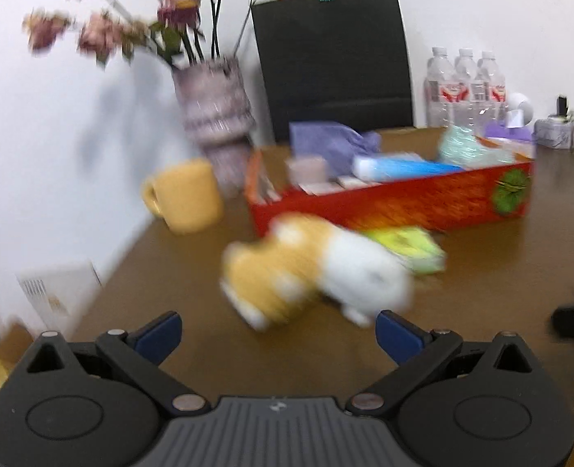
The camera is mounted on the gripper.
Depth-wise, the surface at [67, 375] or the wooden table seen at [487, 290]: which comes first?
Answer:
The surface at [67, 375]
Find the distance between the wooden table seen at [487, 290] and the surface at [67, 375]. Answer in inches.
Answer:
10.9 in
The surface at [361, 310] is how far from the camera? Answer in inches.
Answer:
8.4 in
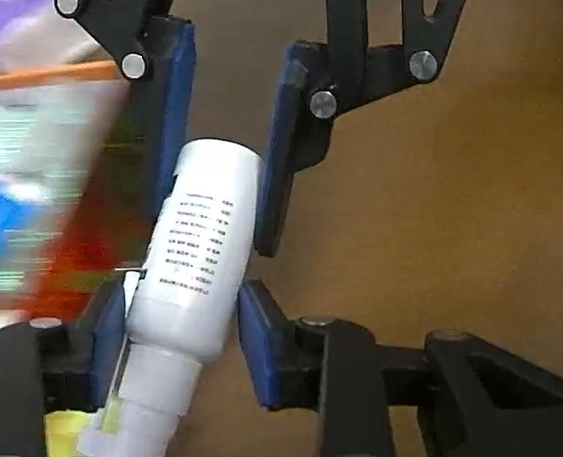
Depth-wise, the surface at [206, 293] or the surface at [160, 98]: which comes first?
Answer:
The surface at [206, 293]
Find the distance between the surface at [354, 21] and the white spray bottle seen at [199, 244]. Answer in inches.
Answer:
2.7 in
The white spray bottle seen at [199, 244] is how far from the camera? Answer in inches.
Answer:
5.9 in
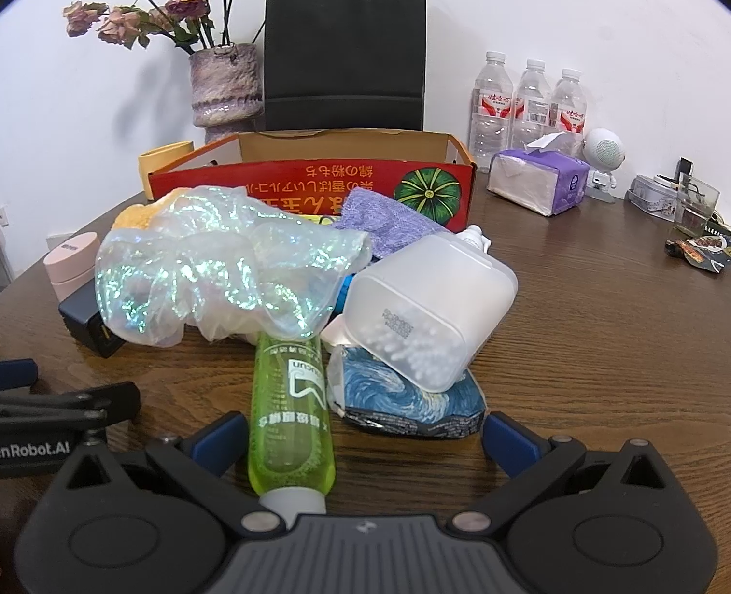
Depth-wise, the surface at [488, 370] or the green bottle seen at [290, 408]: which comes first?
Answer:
The green bottle seen at [290, 408]
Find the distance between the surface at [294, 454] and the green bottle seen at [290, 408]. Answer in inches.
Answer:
0.7 in
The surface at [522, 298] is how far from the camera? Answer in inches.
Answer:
9.7 in
